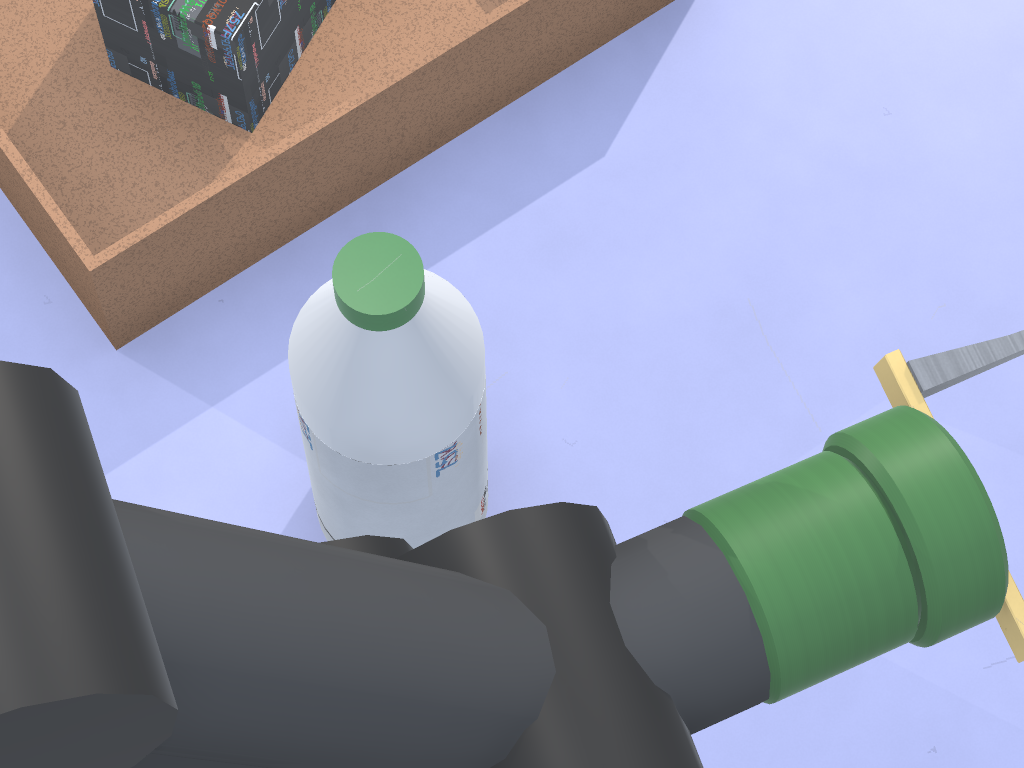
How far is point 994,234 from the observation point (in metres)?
1.121

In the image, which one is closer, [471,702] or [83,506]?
[83,506]

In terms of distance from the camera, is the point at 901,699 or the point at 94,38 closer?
the point at 901,699

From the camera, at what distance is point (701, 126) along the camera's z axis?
1141 mm

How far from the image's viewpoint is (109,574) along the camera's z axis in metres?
0.692

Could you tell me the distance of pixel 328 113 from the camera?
105.8 centimetres

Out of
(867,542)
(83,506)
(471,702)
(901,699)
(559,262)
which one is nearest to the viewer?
(83,506)

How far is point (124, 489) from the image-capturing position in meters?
1.077

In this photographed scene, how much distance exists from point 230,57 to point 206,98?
5.1cm

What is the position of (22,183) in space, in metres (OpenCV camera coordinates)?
(-0.191, -0.078, 1.057)

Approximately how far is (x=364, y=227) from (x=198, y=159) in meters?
0.076

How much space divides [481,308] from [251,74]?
0.437 ft

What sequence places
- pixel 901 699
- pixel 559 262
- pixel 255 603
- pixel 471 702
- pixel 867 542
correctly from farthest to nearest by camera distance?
pixel 559 262, pixel 901 699, pixel 867 542, pixel 471 702, pixel 255 603

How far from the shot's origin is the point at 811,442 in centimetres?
108.5

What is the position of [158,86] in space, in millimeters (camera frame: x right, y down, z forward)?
(-149, -125, 1141)

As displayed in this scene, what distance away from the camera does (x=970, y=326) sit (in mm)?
1105

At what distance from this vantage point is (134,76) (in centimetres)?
114.4

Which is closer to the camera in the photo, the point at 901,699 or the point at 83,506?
the point at 83,506

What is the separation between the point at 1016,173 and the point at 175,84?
13.91 inches

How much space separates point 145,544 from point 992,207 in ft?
1.687

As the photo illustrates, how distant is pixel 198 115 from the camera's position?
113.9 cm

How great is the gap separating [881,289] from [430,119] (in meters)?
0.198

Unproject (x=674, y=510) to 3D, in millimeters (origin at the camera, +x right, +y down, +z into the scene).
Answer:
(64, 50, 1074)
